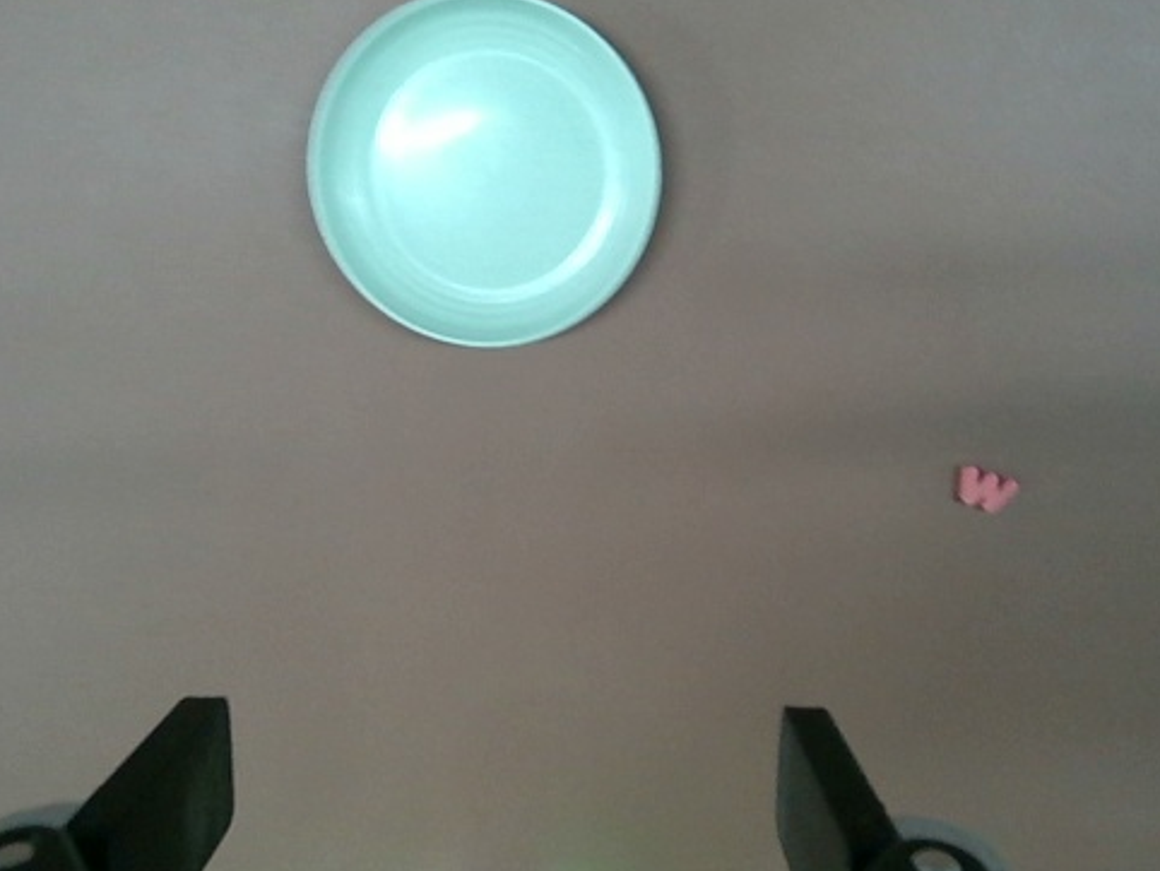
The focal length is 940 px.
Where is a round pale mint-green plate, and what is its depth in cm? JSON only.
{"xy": [487, 143], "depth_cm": 54.8}
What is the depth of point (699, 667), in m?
0.634
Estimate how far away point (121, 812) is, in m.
0.119
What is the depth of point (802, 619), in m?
0.622
